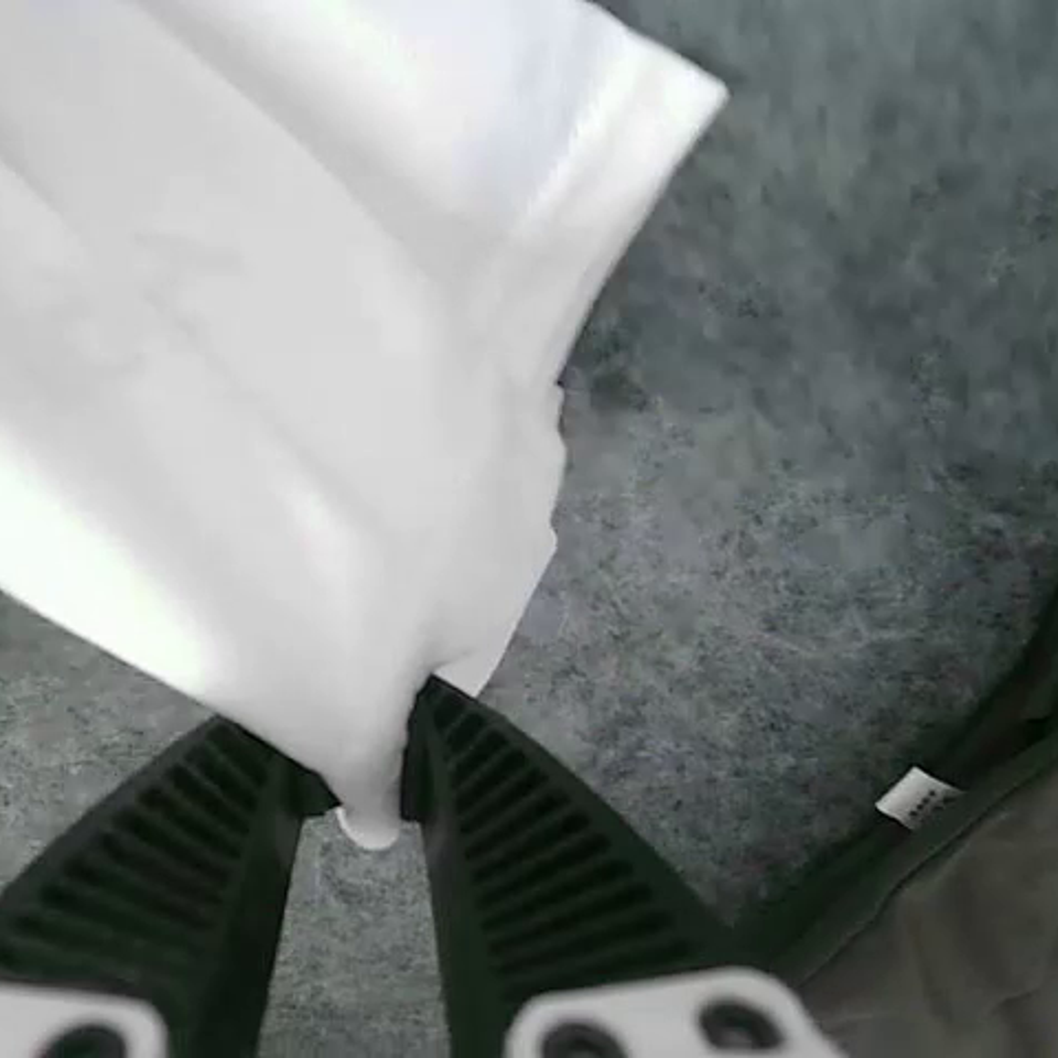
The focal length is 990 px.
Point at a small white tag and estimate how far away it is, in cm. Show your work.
Pixel: (913, 801)
Opposite edges: (895, 820), (937, 778)
Span in pixels = √((937 − 895)² + (820 − 778)²) = 59 px
Actual span ≈ 1.3 cm
Depth = focal length × actual span ÷ span in pixels = 990 × 1.3 ÷ 59 = 21.8 cm
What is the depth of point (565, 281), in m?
0.174
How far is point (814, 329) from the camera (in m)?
0.194
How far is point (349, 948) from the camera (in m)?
0.251
